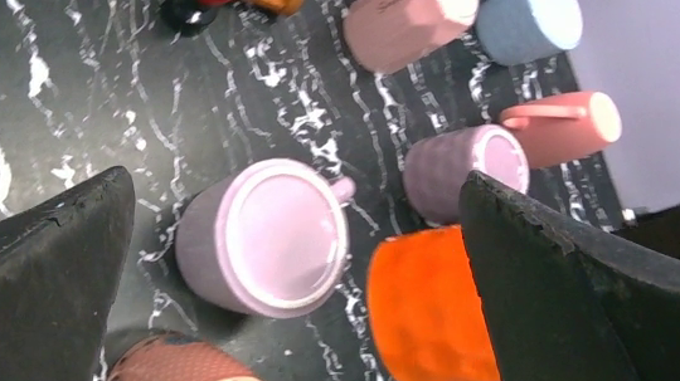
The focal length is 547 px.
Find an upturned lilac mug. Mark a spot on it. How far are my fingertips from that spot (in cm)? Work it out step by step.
Where the fingertips would meet: pixel (295, 178), depth ≈ 14.9 cm
Upturned lilac mug: pixel (265, 238), depth ≈ 34.3 cm
Ahead = object depth − fingertip depth = 34.3 − 14.9 = 19.4 cm
Right of the fingertips ≈ -2.2 cm
Down from the fingertips ≈ 6.1 cm
Distance = √(ahead² + right² + down²) = √(19.4² + (-2.2)² + 6.1²) = 20.5 cm
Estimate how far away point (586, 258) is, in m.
0.08
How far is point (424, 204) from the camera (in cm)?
52.9
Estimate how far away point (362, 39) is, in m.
0.53
